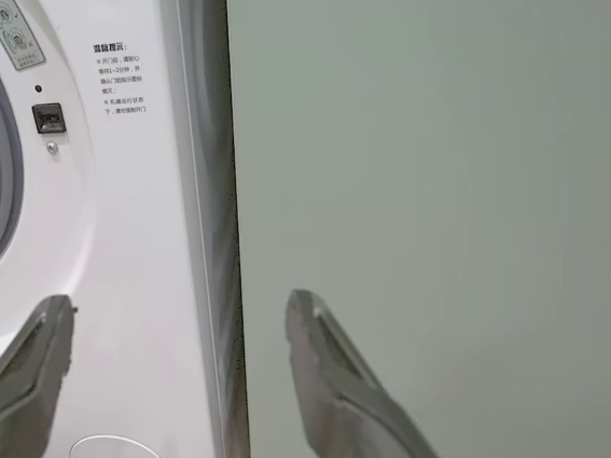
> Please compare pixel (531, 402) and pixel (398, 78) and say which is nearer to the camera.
pixel (398, 78)
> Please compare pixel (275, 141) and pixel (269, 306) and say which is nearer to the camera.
pixel (275, 141)
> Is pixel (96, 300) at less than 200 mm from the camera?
no
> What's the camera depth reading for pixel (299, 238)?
415 mm
